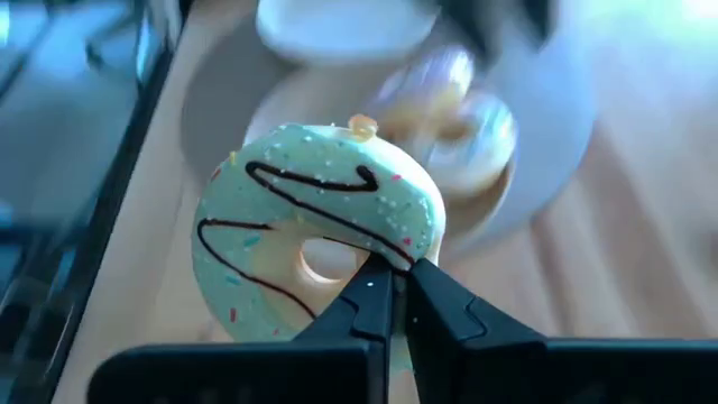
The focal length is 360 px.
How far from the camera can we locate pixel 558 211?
265 millimetres

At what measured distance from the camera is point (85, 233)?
0.278 metres

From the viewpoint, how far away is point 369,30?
1.249ft

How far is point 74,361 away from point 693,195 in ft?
1.453

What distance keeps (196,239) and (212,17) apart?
413 mm

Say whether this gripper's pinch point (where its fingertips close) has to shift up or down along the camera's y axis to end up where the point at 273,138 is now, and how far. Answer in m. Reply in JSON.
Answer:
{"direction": "up", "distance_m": 0.036}

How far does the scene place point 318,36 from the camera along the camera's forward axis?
38.4cm

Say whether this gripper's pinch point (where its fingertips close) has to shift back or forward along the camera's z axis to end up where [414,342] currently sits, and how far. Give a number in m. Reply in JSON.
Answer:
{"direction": "back", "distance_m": 0.024}

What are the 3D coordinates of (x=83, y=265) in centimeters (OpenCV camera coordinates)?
(-20.7, 4.5, 26.5)

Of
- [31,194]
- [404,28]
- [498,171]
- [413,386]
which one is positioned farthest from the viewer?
[404,28]

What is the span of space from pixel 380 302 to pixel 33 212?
34.8 centimetres

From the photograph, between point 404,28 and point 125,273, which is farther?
point 404,28

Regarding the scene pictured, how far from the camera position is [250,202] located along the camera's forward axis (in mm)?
102

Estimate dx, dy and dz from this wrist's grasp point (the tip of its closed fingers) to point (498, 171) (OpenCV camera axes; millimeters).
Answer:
(77, -40, 130)

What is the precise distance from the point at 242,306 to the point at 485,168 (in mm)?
175

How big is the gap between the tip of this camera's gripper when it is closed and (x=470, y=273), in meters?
0.152

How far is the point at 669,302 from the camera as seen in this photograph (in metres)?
0.226

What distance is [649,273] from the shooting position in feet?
0.776

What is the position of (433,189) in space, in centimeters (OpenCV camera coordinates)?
(1.9, -0.4, 9.9)

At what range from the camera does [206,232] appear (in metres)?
0.108

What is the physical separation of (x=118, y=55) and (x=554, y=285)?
18.99 inches

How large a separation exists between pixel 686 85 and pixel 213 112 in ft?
1.398

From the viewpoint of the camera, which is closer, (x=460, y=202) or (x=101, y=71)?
(x=460, y=202)

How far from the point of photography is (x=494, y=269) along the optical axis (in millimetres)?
246

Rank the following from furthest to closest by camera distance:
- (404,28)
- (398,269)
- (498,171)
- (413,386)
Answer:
(404,28) → (498,171) → (413,386) → (398,269)

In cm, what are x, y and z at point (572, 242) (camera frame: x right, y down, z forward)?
(14.4, 2.7, 25.1)

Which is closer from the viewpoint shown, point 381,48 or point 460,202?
point 460,202
